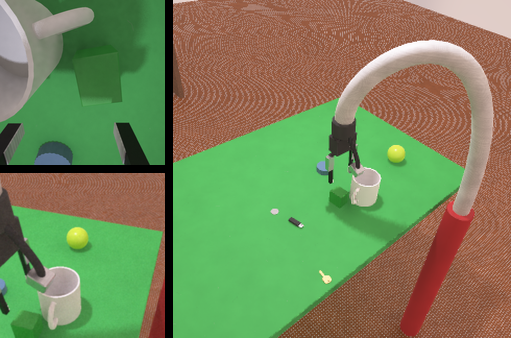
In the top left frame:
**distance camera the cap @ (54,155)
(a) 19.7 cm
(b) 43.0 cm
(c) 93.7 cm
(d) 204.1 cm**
a

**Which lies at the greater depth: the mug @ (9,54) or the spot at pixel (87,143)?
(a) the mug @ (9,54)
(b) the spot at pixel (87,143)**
b

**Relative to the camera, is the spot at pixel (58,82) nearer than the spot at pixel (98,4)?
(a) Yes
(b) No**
b

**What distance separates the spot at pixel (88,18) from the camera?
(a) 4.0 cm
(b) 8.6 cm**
b

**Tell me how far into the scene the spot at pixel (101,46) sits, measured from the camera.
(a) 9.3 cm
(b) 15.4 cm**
b

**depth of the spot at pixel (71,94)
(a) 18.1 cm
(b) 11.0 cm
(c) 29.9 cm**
a

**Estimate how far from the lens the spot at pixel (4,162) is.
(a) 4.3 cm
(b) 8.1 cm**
b

